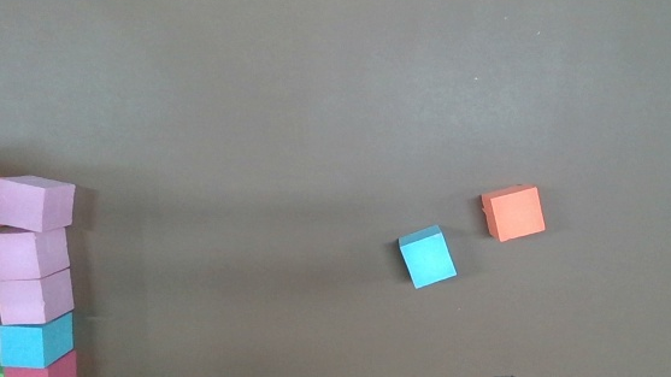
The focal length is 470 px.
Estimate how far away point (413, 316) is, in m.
0.684
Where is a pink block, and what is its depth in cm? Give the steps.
Pixel: (28, 300)
Opposite edges: (31, 279), (40, 323)
Span in the image = sqrt((40 - 31)**2 + (323 - 279)**2) = 45 px
Physical span ~ 6.1 cm
Depth = focal length * physical span / span in the image = 470 * 6.1 / 45 = 63.7 cm
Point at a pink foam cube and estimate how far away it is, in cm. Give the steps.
Pixel: (30, 255)
Opposite edges: (34, 233), (34, 278)
Span in the image = 278 - 233 = 45 px
Physical span ~ 6.1 cm
Depth = focal length * physical span / span in the image = 470 * 6.1 / 45 = 63.7 cm
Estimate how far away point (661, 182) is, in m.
0.651
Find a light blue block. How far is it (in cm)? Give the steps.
Pixel: (30, 346)
Opposite edges: (34, 325), (42, 368)
Span in the image = sqrt((42 - 34)**2 + (368 - 325)**2) = 44 px
Physical span ~ 6.1 cm
Depth = focal length * physical span / span in the image = 470 * 6.1 / 44 = 65.2 cm
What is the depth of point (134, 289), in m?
0.679
